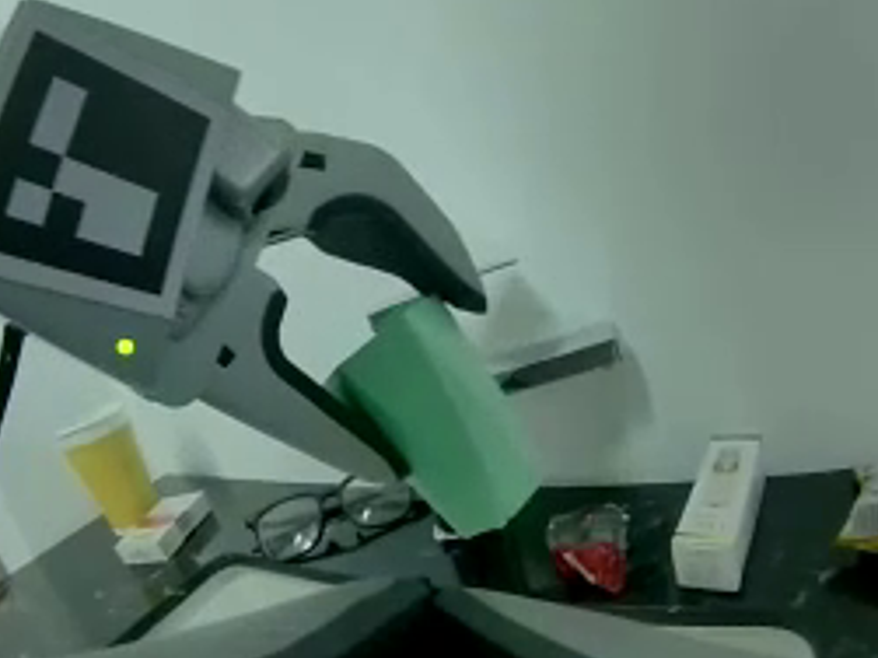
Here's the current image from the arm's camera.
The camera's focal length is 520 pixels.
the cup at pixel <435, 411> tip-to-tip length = 3.8 inches.
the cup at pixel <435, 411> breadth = 2.0 inches.
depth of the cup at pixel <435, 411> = 8.2 inches.
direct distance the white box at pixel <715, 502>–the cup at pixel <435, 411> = 6.7 inches.
